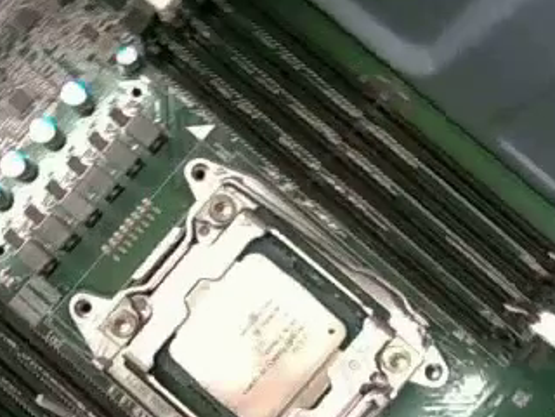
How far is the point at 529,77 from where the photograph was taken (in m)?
0.182

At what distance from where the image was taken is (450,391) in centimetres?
21.8

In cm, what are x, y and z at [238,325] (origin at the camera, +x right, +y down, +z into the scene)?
(-1.2, 3.5, 20.4)

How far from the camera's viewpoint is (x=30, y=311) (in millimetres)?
206

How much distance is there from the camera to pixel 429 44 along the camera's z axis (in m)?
0.206

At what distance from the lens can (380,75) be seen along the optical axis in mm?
224

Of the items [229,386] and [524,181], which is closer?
[229,386]

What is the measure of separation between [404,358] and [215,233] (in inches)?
2.67

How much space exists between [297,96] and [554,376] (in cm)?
11.6

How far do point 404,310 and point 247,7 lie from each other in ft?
0.346

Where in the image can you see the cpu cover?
[377, 377]

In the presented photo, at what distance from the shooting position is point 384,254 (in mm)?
217

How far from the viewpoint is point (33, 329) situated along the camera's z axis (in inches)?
8.09

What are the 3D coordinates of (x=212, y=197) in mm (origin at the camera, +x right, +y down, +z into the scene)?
(-20, -3, 210)

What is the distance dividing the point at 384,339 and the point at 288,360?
0.029 metres

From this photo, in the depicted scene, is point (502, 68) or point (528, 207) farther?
point (528, 207)

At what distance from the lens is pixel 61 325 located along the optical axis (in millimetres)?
207

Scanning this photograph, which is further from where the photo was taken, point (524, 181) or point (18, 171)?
point (524, 181)
